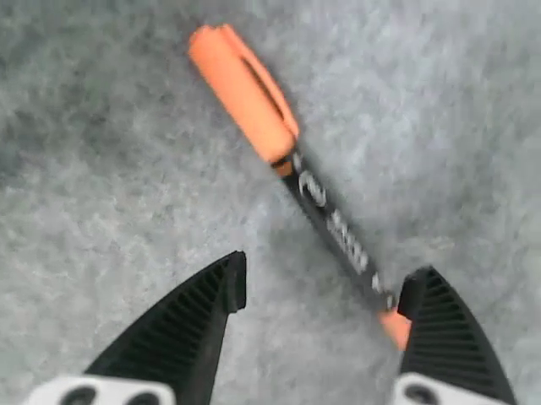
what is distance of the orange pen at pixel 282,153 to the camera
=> 4.9 inches
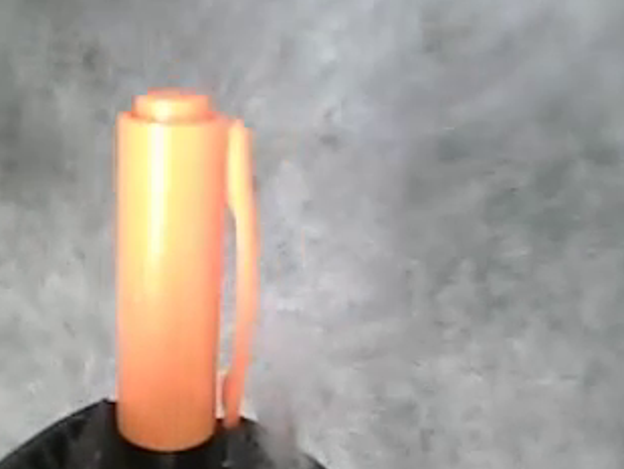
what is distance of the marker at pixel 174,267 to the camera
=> 4.4 inches
